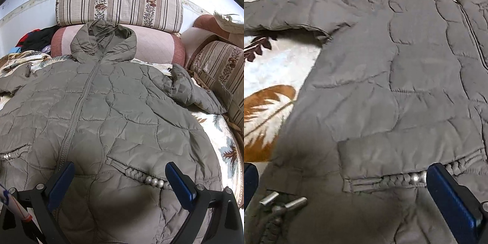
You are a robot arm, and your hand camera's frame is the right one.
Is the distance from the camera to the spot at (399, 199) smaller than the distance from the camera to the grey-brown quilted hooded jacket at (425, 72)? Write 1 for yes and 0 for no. 1
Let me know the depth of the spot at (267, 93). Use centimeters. It's about 24.4 cm away.
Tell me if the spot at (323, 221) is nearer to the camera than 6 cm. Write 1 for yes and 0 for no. 0
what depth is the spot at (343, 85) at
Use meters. Its depth is about 0.214 m.
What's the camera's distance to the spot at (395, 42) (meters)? It's roughly 0.265 m from the lens.
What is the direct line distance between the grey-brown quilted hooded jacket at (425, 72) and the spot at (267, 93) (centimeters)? Around 20.7 cm, point to point.
